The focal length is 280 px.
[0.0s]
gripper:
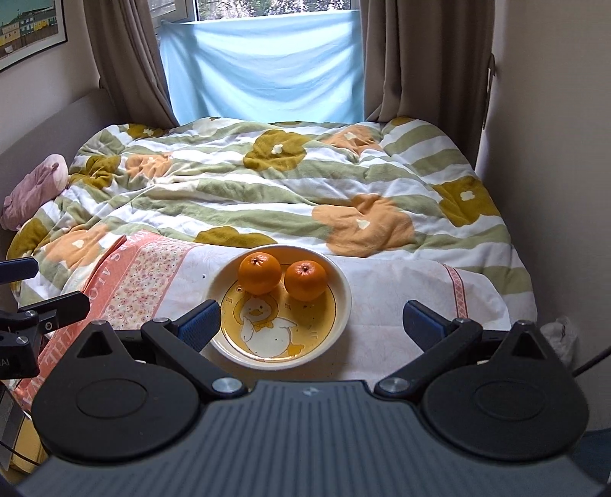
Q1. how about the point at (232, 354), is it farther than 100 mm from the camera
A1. Yep.

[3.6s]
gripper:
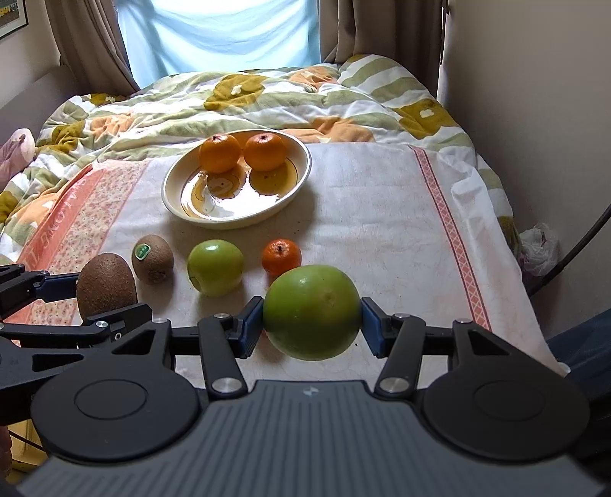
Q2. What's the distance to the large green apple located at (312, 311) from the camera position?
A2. Approx. 115 mm.

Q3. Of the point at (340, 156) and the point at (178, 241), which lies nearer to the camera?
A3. The point at (178, 241).

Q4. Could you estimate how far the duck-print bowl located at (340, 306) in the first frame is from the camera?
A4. Approx. 369 mm.

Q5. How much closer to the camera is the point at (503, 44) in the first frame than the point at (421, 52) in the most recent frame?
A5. 325 mm.

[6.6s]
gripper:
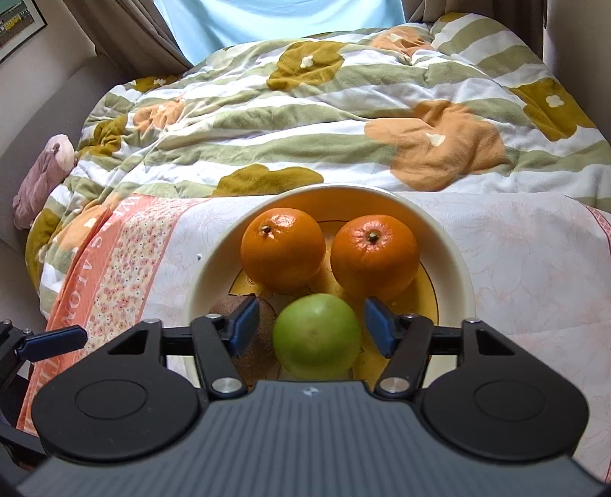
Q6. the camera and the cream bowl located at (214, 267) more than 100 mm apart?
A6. Yep.

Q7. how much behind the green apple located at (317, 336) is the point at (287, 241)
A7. Approx. 60 mm.

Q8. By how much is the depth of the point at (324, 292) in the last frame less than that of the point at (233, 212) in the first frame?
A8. 643 mm.

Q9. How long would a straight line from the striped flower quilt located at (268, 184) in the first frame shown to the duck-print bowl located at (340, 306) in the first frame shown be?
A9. Approx. 635 mm.

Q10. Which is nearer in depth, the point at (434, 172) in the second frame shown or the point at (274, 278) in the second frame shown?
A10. The point at (274, 278) in the second frame shown.

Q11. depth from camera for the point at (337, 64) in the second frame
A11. Approx. 1195 mm.

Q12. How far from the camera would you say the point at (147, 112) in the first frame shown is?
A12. Approx. 1386 mm.

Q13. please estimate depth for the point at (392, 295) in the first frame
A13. Approx. 398 mm.

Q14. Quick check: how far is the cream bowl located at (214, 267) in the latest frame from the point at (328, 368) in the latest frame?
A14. Approx. 133 mm.

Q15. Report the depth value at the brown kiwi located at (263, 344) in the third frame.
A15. Approx. 165 mm.

